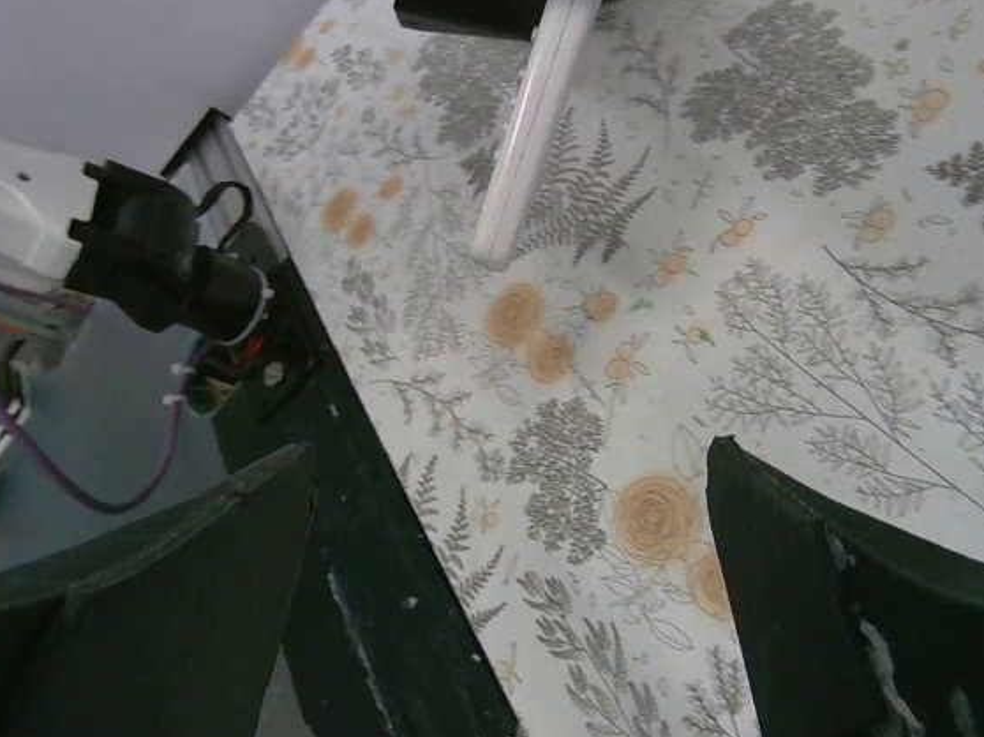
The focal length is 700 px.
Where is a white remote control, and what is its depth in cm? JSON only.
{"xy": [561, 34], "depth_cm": 22.0}
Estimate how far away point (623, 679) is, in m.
0.294
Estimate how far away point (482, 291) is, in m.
0.419
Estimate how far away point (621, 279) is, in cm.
36.4
